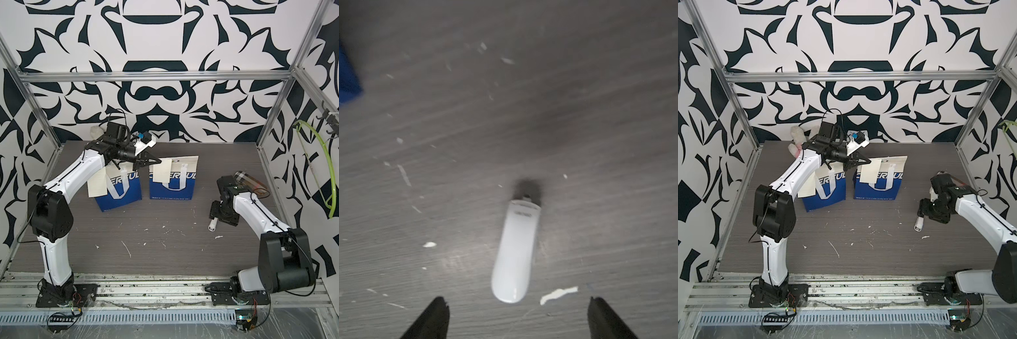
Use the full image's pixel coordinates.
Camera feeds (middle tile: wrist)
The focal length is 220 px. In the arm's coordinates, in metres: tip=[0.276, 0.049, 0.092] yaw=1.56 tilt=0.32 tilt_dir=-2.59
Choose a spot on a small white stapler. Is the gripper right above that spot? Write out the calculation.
Small white stapler: pixel (516, 252)
Where the gripper would land: (543, 234)
Error right in the image ≈ -0.014 m
Error up in the image ≈ 0.000 m
Image right, in the arm's axes = (cos(yaw), sin(yaw)) = (cos(1.56), sin(1.56)) = (0.011, 1.000)
Image up, in the arm's axes = (-sin(yaw), cos(yaw)) = (-1.000, 0.011)
Move = error right × image right + error up × image up = -0.014 × (0.011, 1.000) + 0.000 × (-1.000, 0.011) = (0.000, -0.014) m
Goal = tip + move = (0.276, 0.049) + (0.000, -0.014) = (0.276, 0.035) m
Length of the move = √(0.000² + (-0.014)²) = 0.014 m
Lined up (within 0.02 m)? 0.014 < 0.02, so yes
